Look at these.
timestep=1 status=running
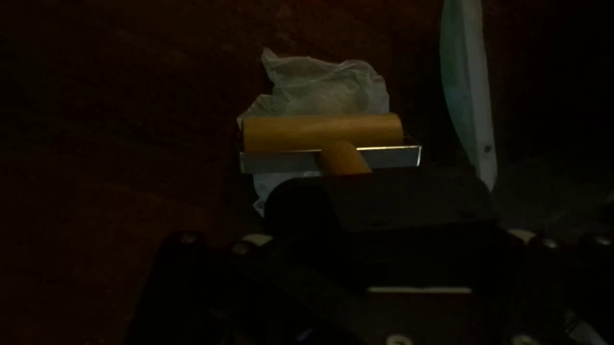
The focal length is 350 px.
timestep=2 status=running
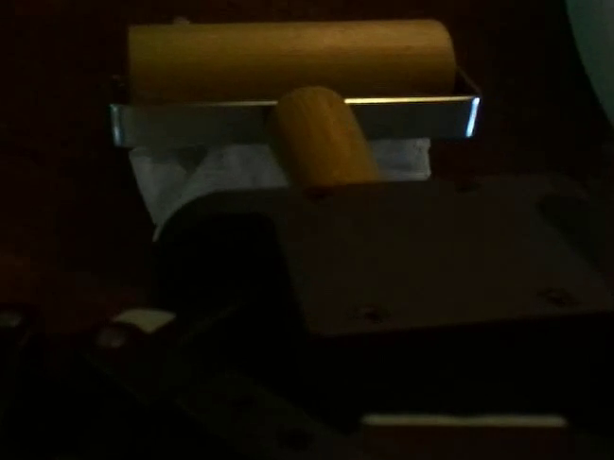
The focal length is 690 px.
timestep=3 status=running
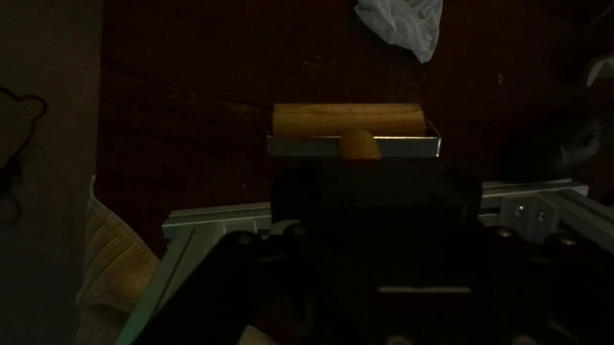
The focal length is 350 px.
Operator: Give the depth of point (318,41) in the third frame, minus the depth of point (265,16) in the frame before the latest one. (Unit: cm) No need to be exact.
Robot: 9
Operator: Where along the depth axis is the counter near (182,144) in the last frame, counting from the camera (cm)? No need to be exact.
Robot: 39
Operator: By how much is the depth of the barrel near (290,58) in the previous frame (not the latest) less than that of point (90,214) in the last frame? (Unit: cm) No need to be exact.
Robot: 19
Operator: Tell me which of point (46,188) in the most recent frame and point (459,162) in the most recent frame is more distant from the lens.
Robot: point (46,188) in the most recent frame
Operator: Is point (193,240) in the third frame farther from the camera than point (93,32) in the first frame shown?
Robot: Yep.
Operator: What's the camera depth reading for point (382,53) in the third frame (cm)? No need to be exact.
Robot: 37
